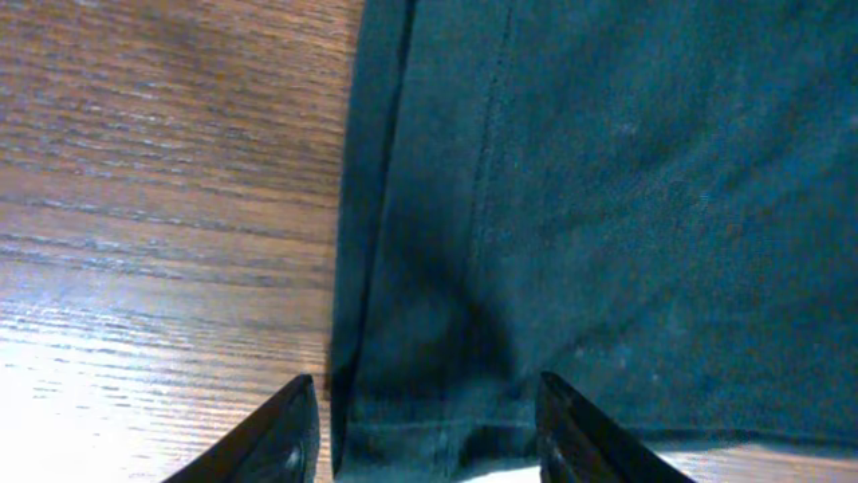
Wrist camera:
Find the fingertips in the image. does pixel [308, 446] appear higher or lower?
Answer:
Lower.
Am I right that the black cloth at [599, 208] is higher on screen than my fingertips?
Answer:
Yes.
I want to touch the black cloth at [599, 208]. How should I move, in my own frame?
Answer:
4.3 centimetres to the right, 3.2 centimetres up and 3.0 centimetres forward.
